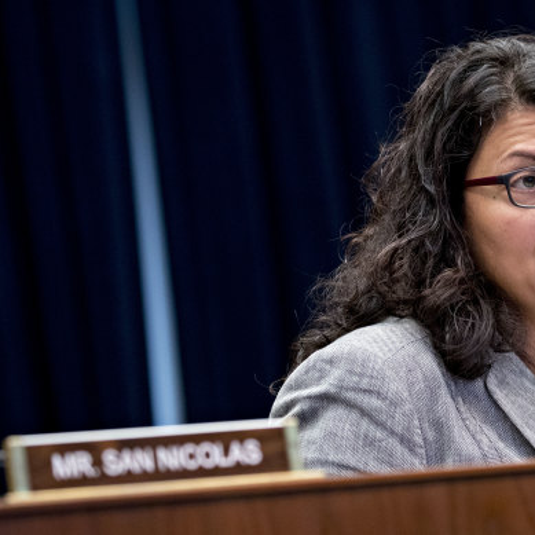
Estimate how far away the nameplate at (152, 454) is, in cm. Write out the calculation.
Opposite edges: (5, 465), (297, 442)
Actual size ≈ 29.6 cm
Size in pixels = √((297 − 5)² + (465 − 442)²) = 293 px
Focal length ≈ 4460 px
Depth = focal length × actual size / size in pixels = 4460 × 29.6 / 293 = 450.6 cm
